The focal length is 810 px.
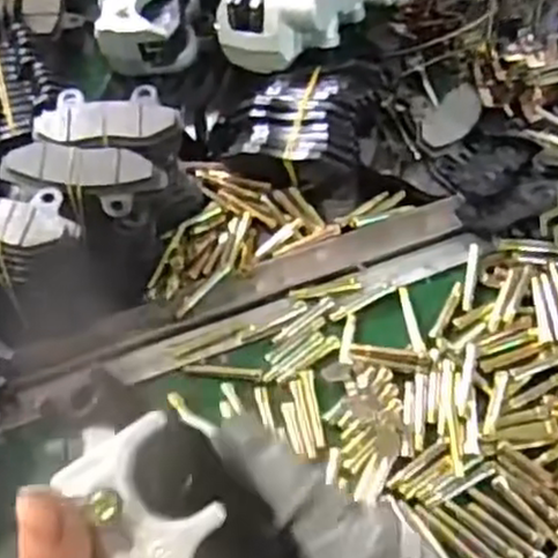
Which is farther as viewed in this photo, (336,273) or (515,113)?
(515,113)

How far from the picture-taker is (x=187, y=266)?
17.85 inches

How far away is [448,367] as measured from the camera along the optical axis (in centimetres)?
44.1

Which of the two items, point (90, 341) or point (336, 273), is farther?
point (336, 273)

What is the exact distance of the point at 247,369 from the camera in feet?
1.422

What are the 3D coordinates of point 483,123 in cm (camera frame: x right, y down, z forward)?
(13.0, -9.9, 52.5)

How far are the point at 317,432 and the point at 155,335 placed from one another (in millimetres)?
101

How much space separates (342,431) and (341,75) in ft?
0.711

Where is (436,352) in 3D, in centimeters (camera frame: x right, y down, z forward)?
(8.5, 4.0, 44.5)

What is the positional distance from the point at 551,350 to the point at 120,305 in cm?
23.7

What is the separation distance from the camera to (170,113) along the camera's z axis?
415 mm

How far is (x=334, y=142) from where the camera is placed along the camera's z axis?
46.3cm

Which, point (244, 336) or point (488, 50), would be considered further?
point (488, 50)

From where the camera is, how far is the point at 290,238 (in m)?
0.473

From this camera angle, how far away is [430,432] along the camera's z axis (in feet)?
1.390

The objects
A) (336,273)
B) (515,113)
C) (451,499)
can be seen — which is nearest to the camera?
(451,499)

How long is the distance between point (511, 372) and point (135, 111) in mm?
243

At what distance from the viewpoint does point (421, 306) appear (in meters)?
0.463

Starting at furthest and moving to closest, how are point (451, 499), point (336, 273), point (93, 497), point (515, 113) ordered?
point (515, 113), point (336, 273), point (451, 499), point (93, 497)

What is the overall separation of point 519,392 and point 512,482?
0.165 feet

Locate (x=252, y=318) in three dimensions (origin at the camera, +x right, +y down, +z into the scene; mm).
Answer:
(-15, 22, 447)

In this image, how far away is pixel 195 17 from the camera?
526 millimetres

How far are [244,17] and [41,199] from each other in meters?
0.186
